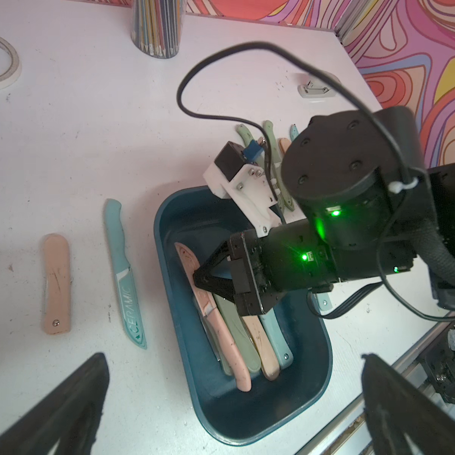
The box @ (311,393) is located 0.221 m from the end effector's fingertips.
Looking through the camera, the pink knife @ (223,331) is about 0.288 m away.
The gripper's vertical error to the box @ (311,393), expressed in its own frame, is 0.180 m down.
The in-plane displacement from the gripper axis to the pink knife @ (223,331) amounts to 0.009 m left and 0.144 m down.
